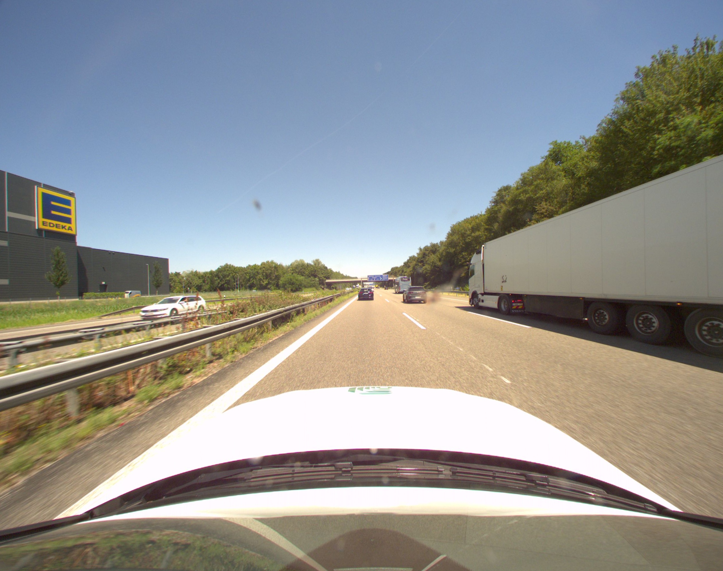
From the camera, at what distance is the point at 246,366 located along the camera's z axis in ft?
17.4

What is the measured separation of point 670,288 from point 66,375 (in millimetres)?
10723

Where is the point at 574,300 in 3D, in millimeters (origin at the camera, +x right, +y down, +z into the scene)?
(7123, 570, 9272)

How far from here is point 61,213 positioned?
67.8m

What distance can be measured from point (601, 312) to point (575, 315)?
977 mm

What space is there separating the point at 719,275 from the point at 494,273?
946 centimetres

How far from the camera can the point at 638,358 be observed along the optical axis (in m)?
5.38

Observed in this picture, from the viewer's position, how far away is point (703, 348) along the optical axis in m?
5.65

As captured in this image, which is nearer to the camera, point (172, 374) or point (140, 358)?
point (140, 358)

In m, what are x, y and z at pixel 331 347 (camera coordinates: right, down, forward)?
(-0.90, 1.59, 6.88)

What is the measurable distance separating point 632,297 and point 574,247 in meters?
2.51

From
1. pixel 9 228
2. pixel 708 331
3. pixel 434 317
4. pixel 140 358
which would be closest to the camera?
pixel 140 358

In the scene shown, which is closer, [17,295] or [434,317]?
[434,317]

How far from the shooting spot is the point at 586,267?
855 cm

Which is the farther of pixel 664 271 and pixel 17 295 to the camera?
pixel 17 295

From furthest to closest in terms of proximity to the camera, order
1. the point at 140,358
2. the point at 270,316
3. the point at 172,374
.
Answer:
the point at 270,316
the point at 172,374
the point at 140,358

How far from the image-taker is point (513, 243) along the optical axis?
12823 millimetres

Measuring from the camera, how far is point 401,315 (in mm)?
14180

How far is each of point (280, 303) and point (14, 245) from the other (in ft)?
289

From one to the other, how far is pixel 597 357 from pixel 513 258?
8019mm

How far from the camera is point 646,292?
22.0 ft

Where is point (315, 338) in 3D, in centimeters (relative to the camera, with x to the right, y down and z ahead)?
(-155, 162, 811)

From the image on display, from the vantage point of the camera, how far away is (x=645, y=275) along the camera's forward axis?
6705 millimetres
